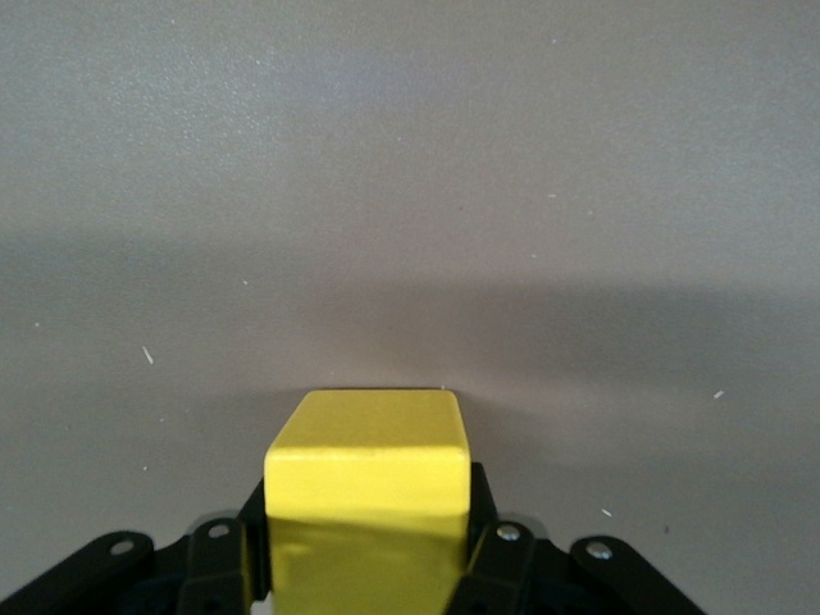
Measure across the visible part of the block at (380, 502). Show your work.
Actual span: about 5.0 cm
Edge pixels: (265, 502), (468, 502)
Span in the image = 468 - 265 = 203 px
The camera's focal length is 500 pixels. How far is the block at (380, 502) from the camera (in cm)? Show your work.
Depth = focal length * actual span / span in the image = 500 * 5.0 / 203 = 12.3 cm
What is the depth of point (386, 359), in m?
0.165
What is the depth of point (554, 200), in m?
0.153
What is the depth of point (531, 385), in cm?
16.5
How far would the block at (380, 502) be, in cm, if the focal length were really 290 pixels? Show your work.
Depth = focal length * actual span / span in the image = 290 * 5.0 / 203 = 7.1 cm
